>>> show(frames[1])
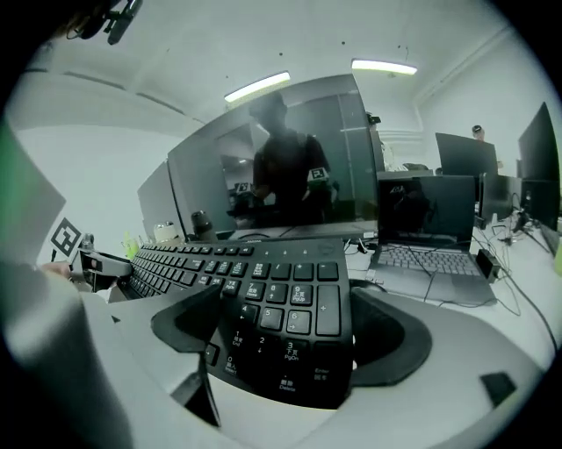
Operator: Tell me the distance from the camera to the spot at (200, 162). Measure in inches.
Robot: approximately 13.4 inches
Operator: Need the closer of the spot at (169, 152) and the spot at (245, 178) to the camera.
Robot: the spot at (245, 178)
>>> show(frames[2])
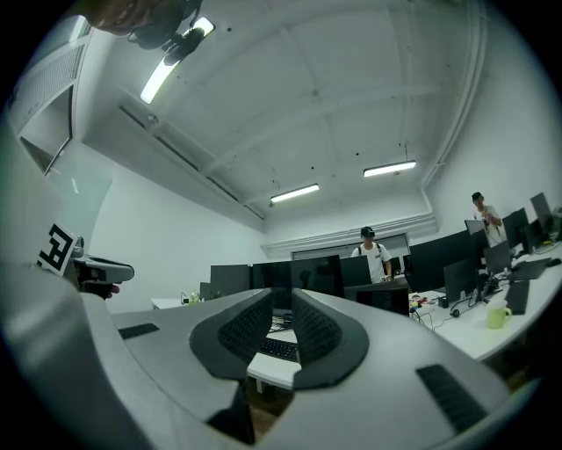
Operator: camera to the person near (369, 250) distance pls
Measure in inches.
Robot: approximately 64.3 inches
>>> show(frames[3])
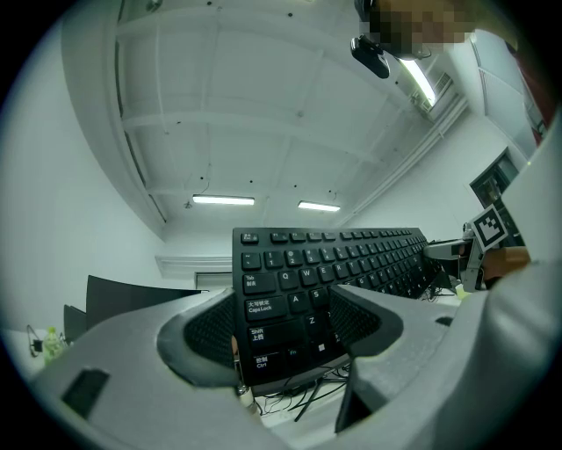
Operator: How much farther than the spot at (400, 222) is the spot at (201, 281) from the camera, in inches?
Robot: approximately 22.4 inches
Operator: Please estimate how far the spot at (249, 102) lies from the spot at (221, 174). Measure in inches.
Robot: approximately 59.7 inches
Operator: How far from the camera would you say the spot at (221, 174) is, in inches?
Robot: approximately 101.5 inches
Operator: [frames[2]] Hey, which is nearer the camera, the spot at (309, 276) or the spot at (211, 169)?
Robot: the spot at (309, 276)
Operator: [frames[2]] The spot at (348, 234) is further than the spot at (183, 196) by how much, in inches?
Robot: approximately 40.2 inches
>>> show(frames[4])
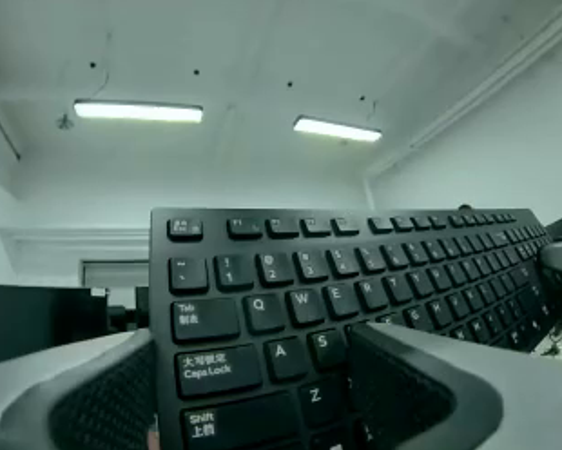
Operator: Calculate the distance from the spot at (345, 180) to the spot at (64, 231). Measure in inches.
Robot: approximately 165.2 inches
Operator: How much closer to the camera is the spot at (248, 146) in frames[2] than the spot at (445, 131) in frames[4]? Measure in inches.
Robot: 43.7 inches
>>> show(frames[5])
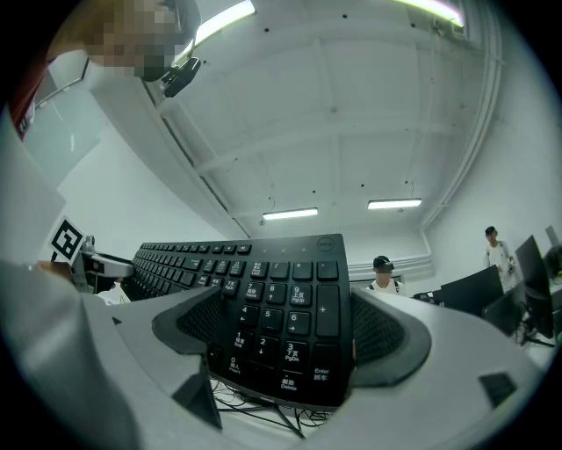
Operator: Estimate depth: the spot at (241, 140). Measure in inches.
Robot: approximately 84.3 inches
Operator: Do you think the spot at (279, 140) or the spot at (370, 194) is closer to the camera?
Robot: the spot at (279, 140)
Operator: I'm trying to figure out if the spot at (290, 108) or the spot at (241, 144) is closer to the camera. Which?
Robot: the spot at (290, 108)
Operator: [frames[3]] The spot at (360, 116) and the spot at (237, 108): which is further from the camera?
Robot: the spot at (360, 116)
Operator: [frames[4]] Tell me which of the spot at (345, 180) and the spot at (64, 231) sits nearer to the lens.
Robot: the spot at (64, 231)
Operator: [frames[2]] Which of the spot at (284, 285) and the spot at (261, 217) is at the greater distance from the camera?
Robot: the spot at (261, 217)
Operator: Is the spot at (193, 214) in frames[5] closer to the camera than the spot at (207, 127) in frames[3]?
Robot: no
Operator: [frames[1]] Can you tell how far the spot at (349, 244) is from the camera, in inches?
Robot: approximately 18.0 inches
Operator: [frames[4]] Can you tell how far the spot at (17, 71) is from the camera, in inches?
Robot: approximately 70.7 inches
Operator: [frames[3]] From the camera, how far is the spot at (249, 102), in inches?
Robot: approximately 60.6 inches
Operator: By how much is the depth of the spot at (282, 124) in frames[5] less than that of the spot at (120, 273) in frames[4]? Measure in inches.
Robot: 55.5 inches
